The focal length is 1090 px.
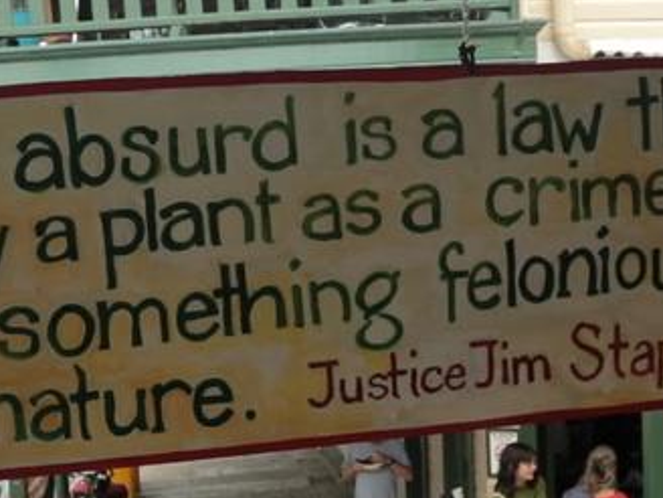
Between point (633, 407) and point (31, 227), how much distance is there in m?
1.32

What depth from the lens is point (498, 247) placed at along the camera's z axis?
2.29m

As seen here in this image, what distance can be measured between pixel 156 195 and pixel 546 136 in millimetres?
827

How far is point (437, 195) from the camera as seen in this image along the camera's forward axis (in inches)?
89.3

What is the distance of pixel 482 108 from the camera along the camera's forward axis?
2282 millimetres

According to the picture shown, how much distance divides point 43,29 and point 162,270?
3.63 meters

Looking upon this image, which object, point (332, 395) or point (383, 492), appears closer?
point (332, 395)

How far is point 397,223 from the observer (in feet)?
7.39

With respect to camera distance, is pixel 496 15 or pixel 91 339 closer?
pixel 91 339

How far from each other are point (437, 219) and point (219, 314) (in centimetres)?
49

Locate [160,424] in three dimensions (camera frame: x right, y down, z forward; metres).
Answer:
(-0.34, 0.35, 2.18)

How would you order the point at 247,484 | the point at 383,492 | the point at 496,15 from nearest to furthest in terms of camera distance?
1. the point at 496,15
2. the point at 383,492
3. the point at 247,484

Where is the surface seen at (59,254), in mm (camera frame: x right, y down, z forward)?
(-526, 10, 2143)

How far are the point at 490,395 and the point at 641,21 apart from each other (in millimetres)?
4243

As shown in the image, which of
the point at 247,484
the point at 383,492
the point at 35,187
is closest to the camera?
the point at 35,187

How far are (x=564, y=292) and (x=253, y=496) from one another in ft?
31.8

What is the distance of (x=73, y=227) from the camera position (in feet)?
7.03

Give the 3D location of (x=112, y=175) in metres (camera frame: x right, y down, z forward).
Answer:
(-0.43, -0.14, 2.15)

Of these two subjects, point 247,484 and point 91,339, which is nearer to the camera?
point 91,339

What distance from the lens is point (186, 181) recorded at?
2174 mm

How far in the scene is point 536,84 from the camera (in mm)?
2306

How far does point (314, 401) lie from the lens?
2230mm

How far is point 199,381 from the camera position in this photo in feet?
7.19
